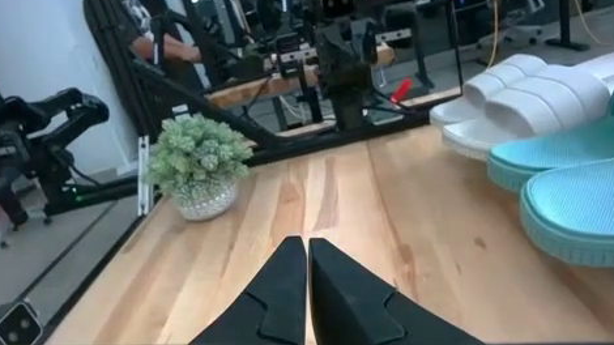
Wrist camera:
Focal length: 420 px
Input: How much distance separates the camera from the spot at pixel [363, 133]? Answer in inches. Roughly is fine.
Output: 30 inches
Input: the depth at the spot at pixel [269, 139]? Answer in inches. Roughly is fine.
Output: 30 inches
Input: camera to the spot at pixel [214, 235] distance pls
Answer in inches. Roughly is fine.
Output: 22 inches
